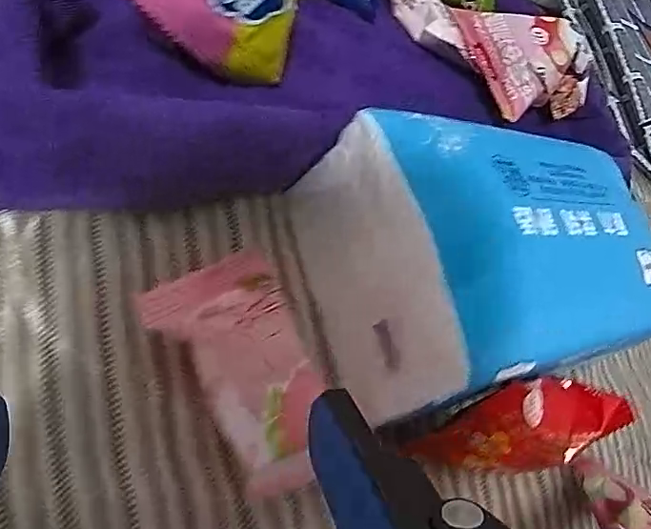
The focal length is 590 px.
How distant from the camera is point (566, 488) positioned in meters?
0.222

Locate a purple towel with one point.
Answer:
(92, 103)

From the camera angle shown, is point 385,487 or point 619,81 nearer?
point 385,487

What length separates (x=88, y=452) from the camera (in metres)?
0.139

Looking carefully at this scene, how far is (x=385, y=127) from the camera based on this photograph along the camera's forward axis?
6.73 inches

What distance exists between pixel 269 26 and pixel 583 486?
216 millimetres

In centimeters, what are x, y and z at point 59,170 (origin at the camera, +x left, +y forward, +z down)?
(7.5, 15.3, -2.7)

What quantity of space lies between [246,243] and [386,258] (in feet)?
0.170

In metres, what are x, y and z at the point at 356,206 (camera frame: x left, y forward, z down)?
(-0.010, 0.178, -0.017)

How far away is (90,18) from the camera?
0.201 meters

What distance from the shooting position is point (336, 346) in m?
0.188

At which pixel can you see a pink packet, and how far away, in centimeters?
(245,351), 15.2 centimeters

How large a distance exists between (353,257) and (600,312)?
3.49 inches

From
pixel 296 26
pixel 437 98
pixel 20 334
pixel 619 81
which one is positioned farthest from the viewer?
pixel 619 81

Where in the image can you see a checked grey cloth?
(636, 46)

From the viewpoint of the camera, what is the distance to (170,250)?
0.588 ft

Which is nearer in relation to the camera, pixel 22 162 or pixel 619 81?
pixel 22 162

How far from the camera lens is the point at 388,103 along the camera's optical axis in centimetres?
26.3

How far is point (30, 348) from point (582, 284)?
0.171m

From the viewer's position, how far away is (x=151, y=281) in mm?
172
